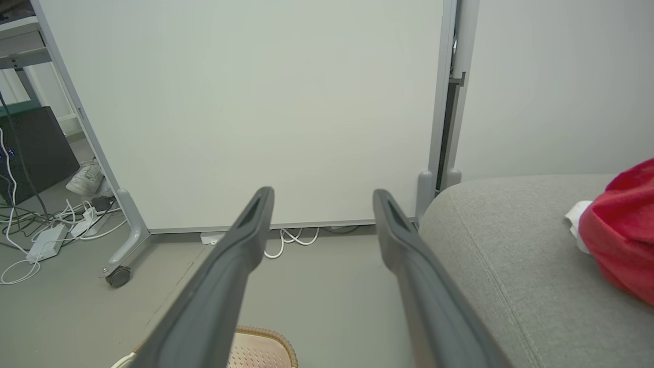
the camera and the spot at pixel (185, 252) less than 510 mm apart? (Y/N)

N.

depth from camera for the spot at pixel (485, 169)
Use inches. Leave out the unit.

28.3

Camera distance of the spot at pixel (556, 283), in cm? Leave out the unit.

23.9

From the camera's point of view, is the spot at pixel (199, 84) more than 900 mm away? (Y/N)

N.

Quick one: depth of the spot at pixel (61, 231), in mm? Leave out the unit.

1005

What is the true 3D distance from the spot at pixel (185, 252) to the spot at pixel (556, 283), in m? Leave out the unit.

0.967

